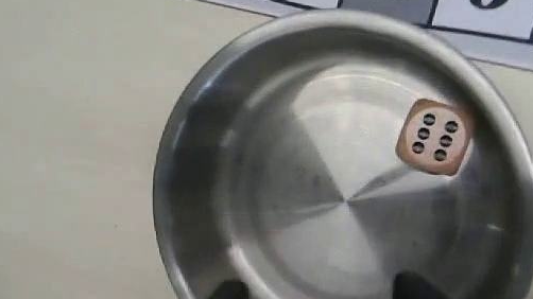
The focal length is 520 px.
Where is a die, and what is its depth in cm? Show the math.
Position in the image: (435, 136)
Edges: (422, 170), (447, 105)
Size in pixels = √((447 - 422)² + (170 - 105)²) = 70 px
Actual size ≈ 3.0 cm
Distance from the camera = focal length · actual size / size in pixels = 520 · 3.0 / 70 = 22.3 cm
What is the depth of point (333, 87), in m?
0.271
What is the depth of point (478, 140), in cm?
24.3
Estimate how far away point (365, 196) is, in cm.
27.2
